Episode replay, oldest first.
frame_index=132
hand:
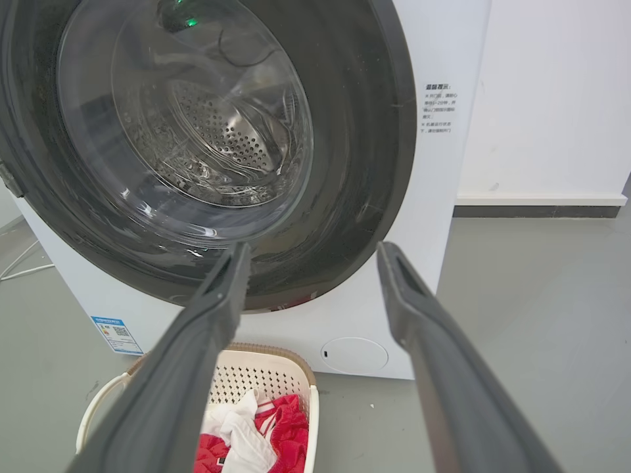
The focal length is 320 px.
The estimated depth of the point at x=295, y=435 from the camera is 19 inches.
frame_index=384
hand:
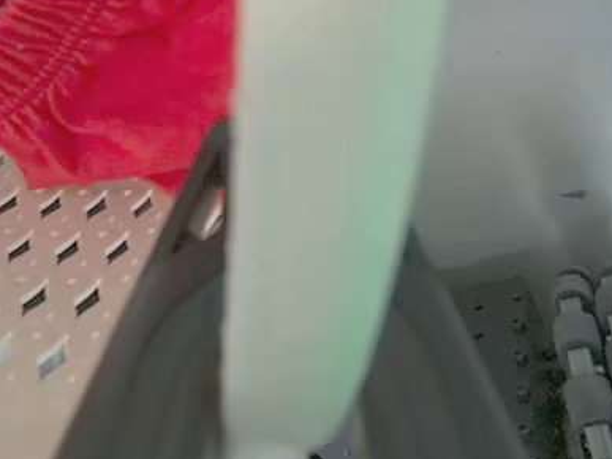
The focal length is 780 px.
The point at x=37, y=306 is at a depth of 6 inches.
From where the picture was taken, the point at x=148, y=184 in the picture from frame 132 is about 17 inches away.
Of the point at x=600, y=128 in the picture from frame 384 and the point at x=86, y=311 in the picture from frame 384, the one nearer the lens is the point at x=86, y=311 in the picture from frame 384.
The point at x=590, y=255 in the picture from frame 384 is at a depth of 9 inches.
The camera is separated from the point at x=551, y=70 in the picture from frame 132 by 31 inches.
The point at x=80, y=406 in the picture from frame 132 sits 24 inches from the camera.
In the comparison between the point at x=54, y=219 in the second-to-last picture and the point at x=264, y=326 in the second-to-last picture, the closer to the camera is the point at x=54, y=219 in the second-to-last picture.
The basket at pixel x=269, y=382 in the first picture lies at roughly 22 inches from the camera.
